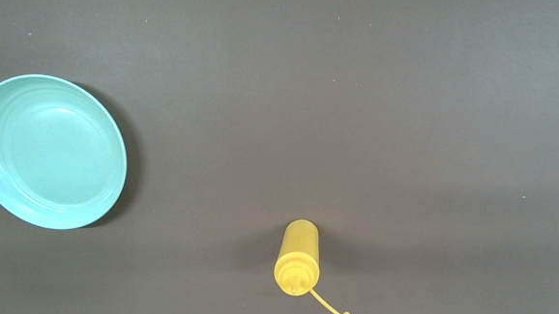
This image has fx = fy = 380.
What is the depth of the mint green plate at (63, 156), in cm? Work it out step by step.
Real size ~ 19.5 cm
Edges: (63, 79), (63, 228)
Apparent size = 228 - 79 = 149 px
Depth = focal length * real size / apparent size = 380 * 19.5 / 149 = 49.7 cm
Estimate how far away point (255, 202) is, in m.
0.52
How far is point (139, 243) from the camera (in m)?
0.53
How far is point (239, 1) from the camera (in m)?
0.45
